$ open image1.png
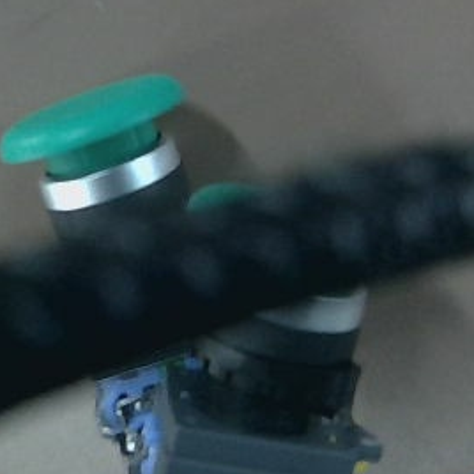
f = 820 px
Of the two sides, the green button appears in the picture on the left.
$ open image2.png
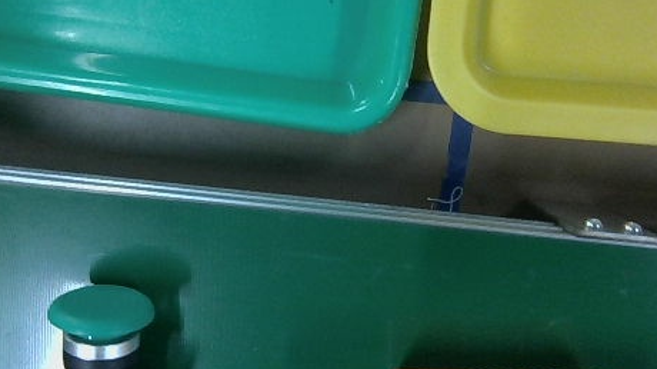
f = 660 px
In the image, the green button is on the left.
